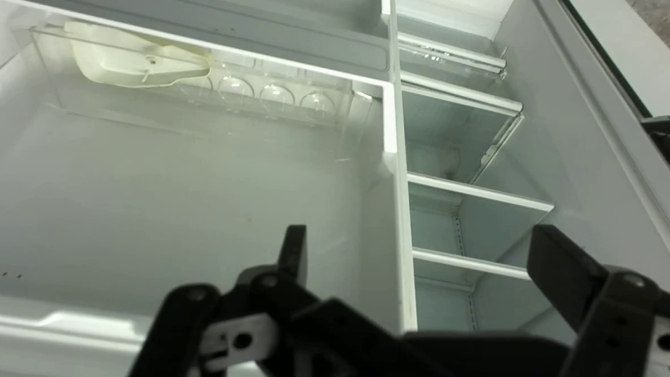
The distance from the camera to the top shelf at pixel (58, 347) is 31cm.
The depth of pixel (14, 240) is 39cm.
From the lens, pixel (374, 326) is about 9cm away.
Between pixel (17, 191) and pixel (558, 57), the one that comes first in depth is pixel (17, 191).
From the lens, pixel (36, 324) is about 26cm away.
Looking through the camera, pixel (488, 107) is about 116cm away.
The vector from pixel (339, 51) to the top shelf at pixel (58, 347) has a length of 36cm.
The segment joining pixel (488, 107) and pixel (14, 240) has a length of 110cm.
